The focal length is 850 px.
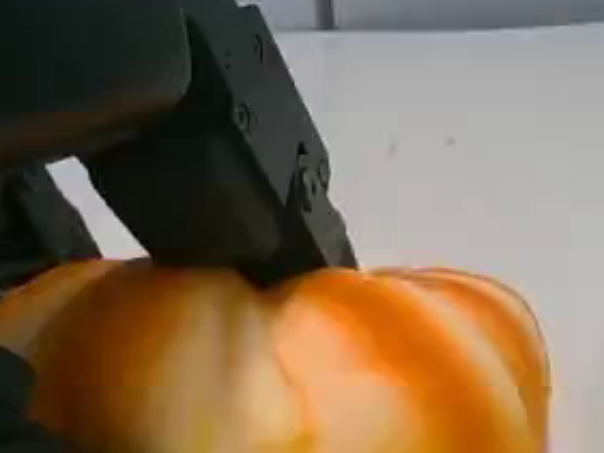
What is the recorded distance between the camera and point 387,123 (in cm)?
34.6

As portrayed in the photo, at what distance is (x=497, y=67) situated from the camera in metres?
0.393

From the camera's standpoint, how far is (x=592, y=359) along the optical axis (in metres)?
0.202

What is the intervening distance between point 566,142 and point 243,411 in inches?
8.75

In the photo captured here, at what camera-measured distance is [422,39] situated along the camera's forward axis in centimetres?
44.1

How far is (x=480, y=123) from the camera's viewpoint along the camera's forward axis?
1.106 ft

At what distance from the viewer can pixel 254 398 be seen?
127 millimetres

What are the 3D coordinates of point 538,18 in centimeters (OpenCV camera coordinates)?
(11.3, -10.0, 43.9)

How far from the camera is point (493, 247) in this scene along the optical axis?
254mm

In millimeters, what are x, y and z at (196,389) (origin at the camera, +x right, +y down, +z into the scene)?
(-16, 24, 124)

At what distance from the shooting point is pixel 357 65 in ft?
1.360

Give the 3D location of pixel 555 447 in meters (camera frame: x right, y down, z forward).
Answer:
(0.052, 0.046, 0.176)

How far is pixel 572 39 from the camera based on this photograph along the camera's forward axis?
413 mm
